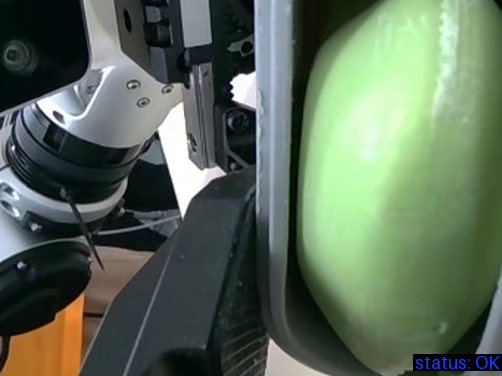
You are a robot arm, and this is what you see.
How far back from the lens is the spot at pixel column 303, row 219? 64 mm
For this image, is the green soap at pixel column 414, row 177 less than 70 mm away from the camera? yep
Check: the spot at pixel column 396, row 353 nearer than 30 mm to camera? nope
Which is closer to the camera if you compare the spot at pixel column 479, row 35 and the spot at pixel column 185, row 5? the spot at pixel column 479, row 35
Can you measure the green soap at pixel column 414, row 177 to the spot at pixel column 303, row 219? 15 mm
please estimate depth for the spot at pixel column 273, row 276 69 mm
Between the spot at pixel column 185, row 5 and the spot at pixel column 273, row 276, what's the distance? 88 mm
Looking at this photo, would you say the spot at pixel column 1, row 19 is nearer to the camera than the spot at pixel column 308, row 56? nope
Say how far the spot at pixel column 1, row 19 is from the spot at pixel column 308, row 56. 96 mm
